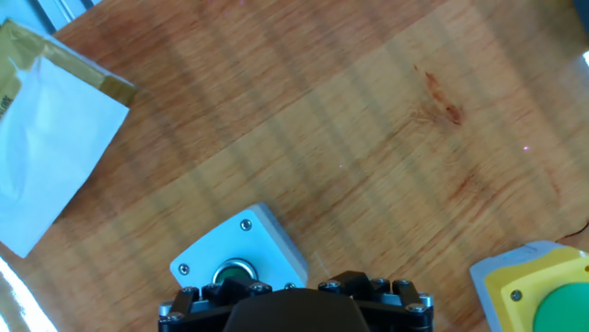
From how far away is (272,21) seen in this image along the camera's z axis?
0.36 m

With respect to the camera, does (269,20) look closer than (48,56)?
No

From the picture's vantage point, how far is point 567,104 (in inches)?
13.70

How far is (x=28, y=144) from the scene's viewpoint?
307 mm

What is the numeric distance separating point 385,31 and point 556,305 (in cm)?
24.0

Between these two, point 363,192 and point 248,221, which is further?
point 363,192

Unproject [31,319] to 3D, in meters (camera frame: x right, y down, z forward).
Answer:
(-0.236, 0.131, 0.368)

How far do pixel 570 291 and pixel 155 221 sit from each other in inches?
12.45

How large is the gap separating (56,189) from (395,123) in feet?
0.89

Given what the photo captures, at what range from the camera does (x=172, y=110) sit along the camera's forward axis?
0.36 m

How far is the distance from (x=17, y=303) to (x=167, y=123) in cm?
21.0

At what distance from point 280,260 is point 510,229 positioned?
202mm

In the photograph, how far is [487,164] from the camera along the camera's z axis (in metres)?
0.35

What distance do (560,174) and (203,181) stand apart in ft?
0.99

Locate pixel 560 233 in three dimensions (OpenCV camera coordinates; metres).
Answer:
(0.221, 0.052, 0.350)

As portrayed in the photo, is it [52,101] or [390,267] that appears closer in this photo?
[52,101]

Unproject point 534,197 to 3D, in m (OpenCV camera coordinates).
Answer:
(0.198, 0.022, 0.350)

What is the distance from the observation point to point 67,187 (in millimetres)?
307

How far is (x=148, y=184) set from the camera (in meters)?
0.36

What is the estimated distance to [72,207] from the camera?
0.37 meters

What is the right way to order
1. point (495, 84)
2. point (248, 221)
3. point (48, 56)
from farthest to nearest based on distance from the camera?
point (495, 84)
point (48, 56)
point (248, 221)

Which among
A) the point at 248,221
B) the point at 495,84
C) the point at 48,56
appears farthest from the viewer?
the point at 495,84

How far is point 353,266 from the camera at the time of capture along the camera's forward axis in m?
0.36
